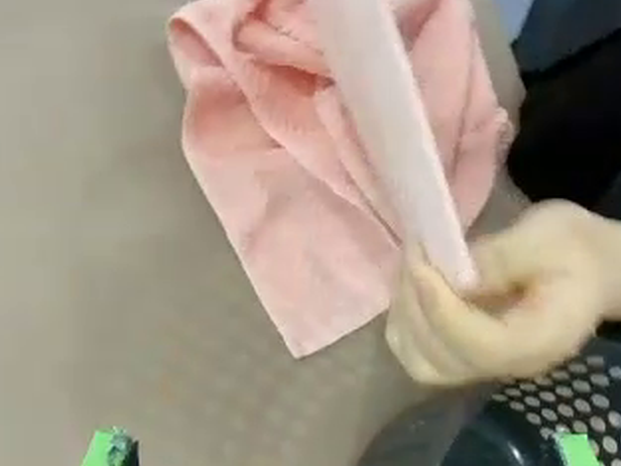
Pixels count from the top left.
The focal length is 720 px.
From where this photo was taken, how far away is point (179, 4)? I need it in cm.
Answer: 65.8
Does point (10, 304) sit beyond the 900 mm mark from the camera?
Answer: nope
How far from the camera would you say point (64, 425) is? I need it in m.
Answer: 0.519
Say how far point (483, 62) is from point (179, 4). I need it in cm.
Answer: 31.0
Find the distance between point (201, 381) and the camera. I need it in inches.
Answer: 22.1
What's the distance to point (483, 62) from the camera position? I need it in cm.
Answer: 71.2
